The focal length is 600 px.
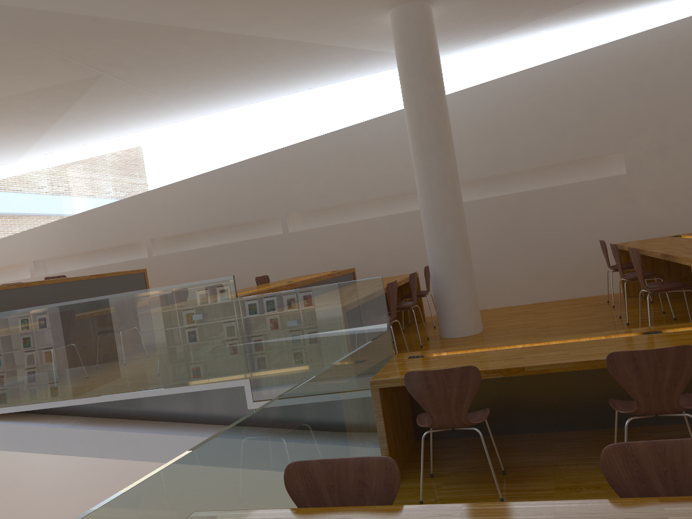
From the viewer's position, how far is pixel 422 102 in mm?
5768

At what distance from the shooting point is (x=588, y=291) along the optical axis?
7.22 metres

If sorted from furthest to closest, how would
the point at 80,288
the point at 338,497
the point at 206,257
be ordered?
1. the point at 206,257
2. the point at 80,288
3. the point at 338,497

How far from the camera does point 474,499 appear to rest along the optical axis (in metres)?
3.05

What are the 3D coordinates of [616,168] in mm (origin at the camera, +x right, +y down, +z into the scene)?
(3274, -1100, 7250)

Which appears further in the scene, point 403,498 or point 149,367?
point 149,367

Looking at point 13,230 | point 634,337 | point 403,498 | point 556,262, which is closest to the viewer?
point 403,498

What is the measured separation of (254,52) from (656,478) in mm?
6107

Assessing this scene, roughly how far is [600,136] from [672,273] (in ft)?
5.89

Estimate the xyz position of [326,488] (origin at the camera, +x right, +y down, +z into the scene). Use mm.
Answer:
(-64, 737, 1931)

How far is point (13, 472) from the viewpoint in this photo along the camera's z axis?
9.88 m

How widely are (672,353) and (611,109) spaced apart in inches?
201

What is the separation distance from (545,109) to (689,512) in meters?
6.50

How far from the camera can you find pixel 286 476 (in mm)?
1959

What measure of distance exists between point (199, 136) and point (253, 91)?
4.30 feet

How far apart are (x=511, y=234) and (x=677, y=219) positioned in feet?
6.07

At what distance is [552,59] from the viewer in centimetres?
730

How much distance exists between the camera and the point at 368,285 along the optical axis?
13.7 ft

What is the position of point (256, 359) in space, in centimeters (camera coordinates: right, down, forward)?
(-65, 73, 438)

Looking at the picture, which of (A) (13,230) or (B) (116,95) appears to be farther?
(A) (13,230)

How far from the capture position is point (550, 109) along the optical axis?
23.7ft

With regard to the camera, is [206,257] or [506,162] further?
[206,257]

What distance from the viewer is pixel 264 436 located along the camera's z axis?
7.99ft
